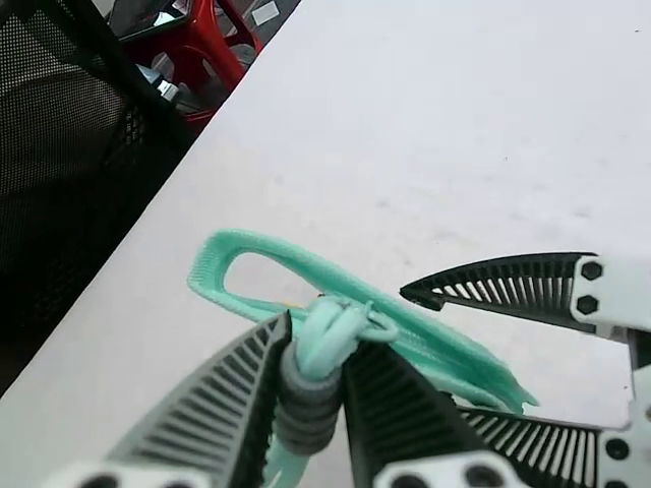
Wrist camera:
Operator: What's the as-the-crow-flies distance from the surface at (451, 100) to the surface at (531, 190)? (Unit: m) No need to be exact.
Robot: 0.13 m.
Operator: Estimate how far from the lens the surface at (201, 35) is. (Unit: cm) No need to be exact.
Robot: 129 cm.
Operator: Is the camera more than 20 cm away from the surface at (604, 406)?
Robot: Yes.
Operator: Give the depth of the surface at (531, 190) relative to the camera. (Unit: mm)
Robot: 388 mm.
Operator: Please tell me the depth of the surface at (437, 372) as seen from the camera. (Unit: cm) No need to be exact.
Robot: 16 cm.
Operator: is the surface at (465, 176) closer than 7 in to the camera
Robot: No.
